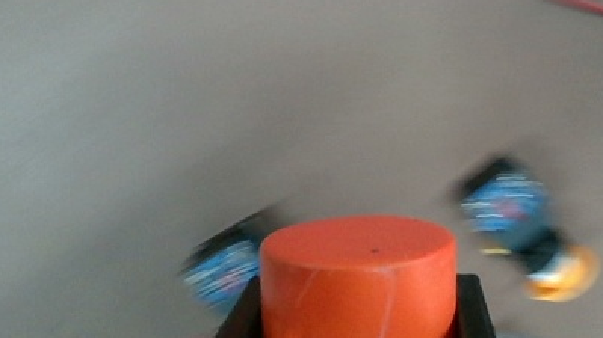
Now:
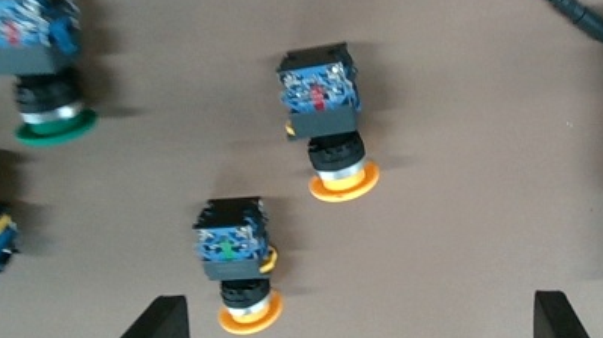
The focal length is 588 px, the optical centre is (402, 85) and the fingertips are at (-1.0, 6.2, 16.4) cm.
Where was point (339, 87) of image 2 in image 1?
[522, 190]
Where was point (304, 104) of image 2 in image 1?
[501, 220]
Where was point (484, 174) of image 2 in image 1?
out of view
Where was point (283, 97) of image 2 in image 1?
[475, 223]
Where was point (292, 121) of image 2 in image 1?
[497, 241]
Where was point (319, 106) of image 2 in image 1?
[515, 215]
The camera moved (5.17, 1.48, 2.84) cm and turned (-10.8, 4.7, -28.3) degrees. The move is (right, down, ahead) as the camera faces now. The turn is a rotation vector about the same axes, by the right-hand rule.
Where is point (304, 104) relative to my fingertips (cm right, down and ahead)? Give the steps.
In image 1: (501, 220)
Lens distortion: small
Without the rotation = (501, 220) rotated by (10.8, -4.7, 28.3) degrees = (405, 129)
Shift in x = 405 − 304 = 101 px
Pixels from centre = 405 − 402 = 3 px
Depth = (focal length × move right − pixels from centre × move ahead) / shift = (588 × 5.17 − 3 × 2.84) / 101 = (3039.96 − 8.52) / 101 = 3031.44 / 101 = 30.0 cm
Right of the camera = (x − centre x) × depth / focal length = (304 − 402) × 30.0 / 588 = -5.0 cm
Down from the camera = (y − centre y) × depth / focal length = (104 − 85) × 30.0 / 588 = 1.0 cm
From the fingertips = (right, down, depth) − fingertips = (-5.0, 1.0, 30.0) − (-1.0, 6.2, 16.4) = (-4.0, -5.2, 13.6) cm
Between the fingers? no
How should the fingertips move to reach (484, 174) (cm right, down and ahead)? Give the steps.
In image 1: out of view, so can't triangulate
Depth ≈ 34.2 cm
Right of the camera = (x − centre x) × depth / focal length = (484 − 402) × 34.2 / 588 = 4.8 cm
Down from the camera = (y − centre y) × depth / focal length = (174 − 85) × 34.2 / 588 = 5.2 cm
From the fingertips = (right, down, depth) − fingertips = (4.8, 5.2, 34.2) − (-1.0, 6.2, 16.4) = (5.8, -1.0, 17.8) cm
Between the fingers? no
